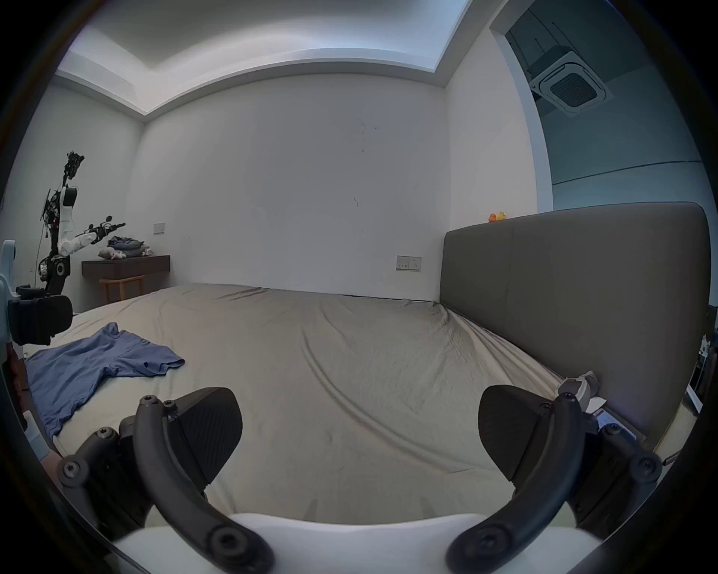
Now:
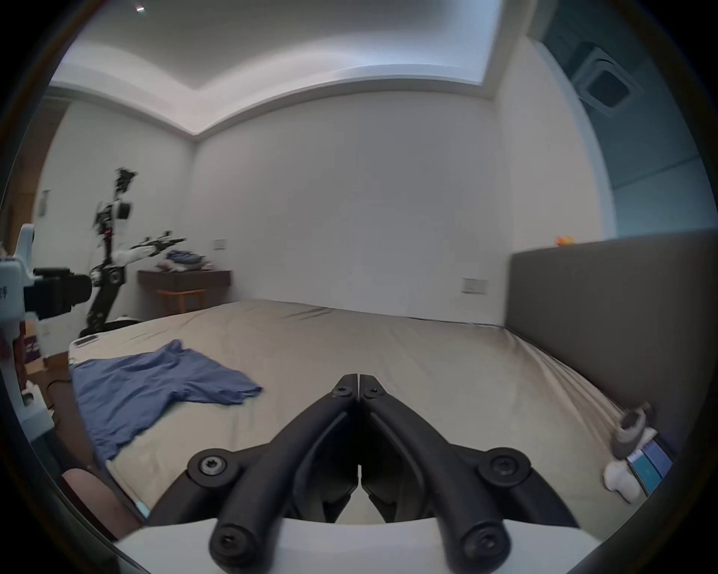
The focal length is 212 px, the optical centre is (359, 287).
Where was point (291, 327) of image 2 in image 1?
[223, 307]
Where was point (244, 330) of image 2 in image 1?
[177, 311]
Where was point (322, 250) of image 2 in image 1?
[256, 229]
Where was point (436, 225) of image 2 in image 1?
[370, 203]
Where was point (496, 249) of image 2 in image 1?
[430, 227]
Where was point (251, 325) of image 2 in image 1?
[185, 307]
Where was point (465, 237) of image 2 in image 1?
[398, 216]
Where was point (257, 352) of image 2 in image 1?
[186, 330]
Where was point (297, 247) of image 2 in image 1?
[231, 227]
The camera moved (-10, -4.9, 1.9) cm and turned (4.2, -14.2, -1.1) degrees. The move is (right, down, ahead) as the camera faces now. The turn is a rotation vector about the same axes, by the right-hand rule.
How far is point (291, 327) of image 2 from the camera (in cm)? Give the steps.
Match in image 1: (223, 307)
Lens distortion: too large to triangulate
Depth: about 115.6 cm
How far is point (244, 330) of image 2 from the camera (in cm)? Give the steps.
Match in image 1: (177, 311)
Lens distortion: too large to triangulate
Depth: about 99.1 cm
